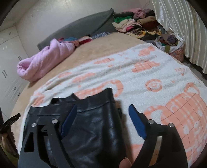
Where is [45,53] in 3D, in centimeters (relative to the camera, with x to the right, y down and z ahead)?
(-68.5, -37.5, 71.2)

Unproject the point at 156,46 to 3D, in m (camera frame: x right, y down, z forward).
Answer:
(0.909, -0.645, 1.002)

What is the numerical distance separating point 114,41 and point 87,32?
1078mm

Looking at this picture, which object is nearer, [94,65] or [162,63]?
[162,63]

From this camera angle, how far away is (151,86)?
0.765ft

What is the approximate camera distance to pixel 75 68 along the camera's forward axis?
1.690 ft

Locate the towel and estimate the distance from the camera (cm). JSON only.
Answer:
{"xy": [142, 77], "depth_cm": 27.6}

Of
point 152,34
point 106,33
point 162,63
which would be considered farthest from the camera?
point 106,33

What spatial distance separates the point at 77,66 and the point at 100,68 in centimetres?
21.5

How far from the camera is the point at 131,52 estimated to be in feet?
1.530

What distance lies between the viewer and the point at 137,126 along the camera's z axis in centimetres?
7.9

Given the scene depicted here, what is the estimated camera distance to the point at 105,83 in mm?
326

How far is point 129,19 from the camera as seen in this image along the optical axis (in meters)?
1.005

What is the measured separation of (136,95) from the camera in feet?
0.768

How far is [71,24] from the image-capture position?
1.385 metres

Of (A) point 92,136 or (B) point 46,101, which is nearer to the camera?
(A) point 92,136

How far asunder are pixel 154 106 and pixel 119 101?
11.3 cm

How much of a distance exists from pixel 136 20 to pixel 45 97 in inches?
66.86
